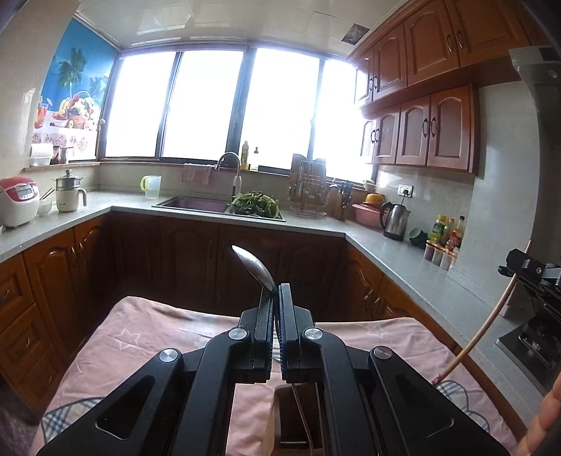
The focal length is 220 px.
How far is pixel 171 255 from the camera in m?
1.20

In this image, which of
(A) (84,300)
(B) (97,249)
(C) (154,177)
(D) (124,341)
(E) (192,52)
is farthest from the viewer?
(E) (192,52)

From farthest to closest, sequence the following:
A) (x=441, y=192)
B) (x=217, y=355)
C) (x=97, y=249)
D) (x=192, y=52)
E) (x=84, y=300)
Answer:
(x=192, y=52) → (x=441, y=192) → (x=97, y=249) → (x=84, y=300) → (x=217, y=355)

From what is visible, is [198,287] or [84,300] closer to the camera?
[84,300]

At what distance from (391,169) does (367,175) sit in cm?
27.1

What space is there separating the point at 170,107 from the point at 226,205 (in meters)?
1.12

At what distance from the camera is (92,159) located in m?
1.49

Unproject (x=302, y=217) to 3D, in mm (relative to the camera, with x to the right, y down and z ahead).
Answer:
(145, -70, 1492)

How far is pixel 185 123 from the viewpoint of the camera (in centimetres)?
169.8

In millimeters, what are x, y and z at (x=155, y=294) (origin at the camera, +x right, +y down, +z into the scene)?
(-808, 426, 1249)

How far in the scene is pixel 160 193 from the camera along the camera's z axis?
5.261ft

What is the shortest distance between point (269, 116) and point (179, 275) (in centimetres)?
144.7

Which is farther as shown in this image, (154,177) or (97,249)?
(154,177)

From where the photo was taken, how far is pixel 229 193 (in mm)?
1656

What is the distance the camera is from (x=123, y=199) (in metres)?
1.26

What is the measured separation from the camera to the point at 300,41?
1.46 meters

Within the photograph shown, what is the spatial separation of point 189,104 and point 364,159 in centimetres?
156.6

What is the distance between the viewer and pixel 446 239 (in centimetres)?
99.3

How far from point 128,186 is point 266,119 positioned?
1318 millimetres

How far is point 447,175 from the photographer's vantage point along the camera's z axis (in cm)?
101.4

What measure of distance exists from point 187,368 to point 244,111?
77.85 inches

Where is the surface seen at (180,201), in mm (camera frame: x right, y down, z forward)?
(-713, -197, 1502)

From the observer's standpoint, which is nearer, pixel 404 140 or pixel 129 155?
pixel 404 140
